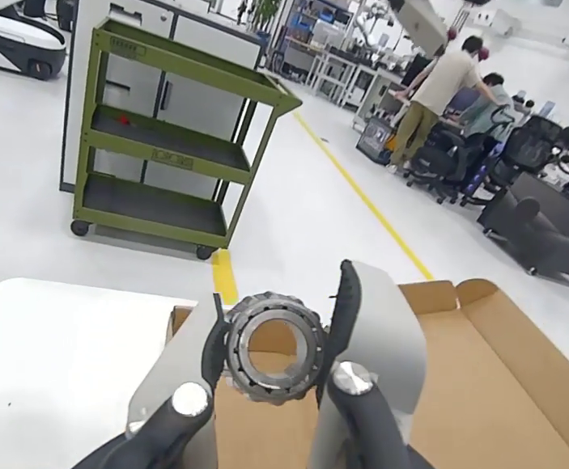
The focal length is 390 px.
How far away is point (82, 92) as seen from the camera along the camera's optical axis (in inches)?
57.94

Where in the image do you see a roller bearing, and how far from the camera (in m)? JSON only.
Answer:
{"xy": [273, 389], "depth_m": 0.112}

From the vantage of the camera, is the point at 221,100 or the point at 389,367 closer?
the point at 389,367

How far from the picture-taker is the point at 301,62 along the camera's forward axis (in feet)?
17.157

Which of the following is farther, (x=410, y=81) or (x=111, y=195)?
(x=410, y=81)

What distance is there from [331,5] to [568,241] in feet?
12.828

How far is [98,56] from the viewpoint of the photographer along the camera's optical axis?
117.9 cm

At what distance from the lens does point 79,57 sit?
1.417 meters

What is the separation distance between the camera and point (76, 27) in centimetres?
137.5

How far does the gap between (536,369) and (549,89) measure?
6253 mm

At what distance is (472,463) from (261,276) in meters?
1.314

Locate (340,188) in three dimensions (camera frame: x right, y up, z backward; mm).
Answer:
(378, 324, -2867)

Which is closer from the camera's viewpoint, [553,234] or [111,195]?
[111,195]

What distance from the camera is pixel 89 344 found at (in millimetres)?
441

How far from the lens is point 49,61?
2.557m

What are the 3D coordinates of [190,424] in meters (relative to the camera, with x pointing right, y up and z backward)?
(-0.020, -0.040, -0.075)

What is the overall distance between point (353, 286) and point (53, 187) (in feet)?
6.226

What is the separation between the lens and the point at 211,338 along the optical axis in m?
0.104
